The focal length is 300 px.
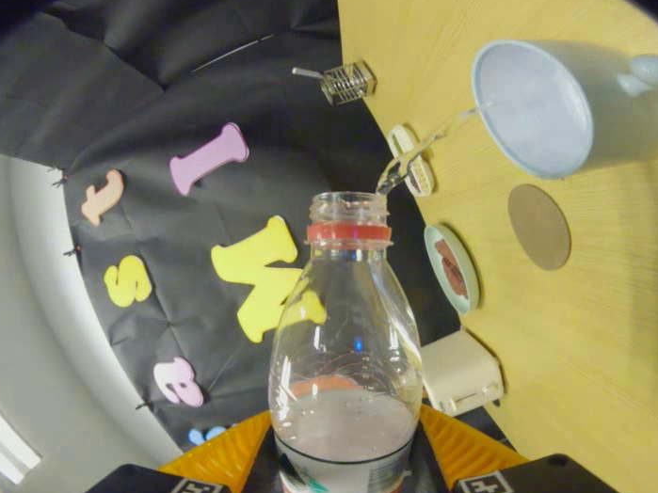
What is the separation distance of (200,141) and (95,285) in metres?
0.736

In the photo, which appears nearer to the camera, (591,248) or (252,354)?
(591,248)

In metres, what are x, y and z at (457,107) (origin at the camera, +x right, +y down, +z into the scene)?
(0.151, -0.198, 0.306)

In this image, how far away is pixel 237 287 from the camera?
85.6 cm

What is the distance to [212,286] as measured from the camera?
86.6cm

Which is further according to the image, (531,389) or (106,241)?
(106,241)

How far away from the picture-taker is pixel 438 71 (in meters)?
0.289

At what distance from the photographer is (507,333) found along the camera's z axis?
441 mm

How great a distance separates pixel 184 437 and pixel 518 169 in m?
1.345

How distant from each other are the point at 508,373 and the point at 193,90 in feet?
4.212

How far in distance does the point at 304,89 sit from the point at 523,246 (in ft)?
2.693

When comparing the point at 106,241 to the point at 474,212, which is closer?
the point at 474,212

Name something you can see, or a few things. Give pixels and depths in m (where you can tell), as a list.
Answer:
- small dish (452, 268): 0.558 m
- wire holder (345, 82)
- bottle (345, 376): 0.092 m
- cup (543, 113)
- round brown coaster (538, 226): 0.266 m
- thin stream (425, 146): 0.453 m

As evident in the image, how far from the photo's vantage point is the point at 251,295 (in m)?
0.852

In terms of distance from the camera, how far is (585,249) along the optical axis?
0.197 meters

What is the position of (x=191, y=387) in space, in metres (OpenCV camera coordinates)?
(-0.486, 0.541, 0.861)

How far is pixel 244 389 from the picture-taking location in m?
0.841

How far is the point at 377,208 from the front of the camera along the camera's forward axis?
0.106 metres
